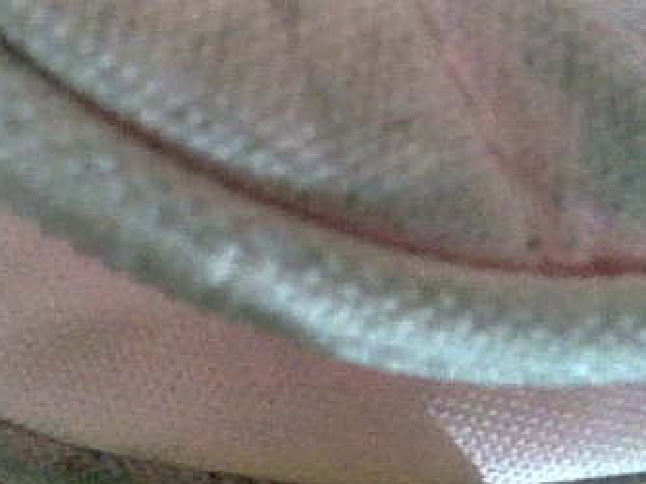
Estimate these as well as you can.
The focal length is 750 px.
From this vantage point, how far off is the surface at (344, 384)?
Approximately 73 mm

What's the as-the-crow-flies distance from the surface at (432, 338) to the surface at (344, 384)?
Approximately 10 mm

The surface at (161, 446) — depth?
Approximately 74 mm

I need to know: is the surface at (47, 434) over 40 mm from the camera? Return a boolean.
True

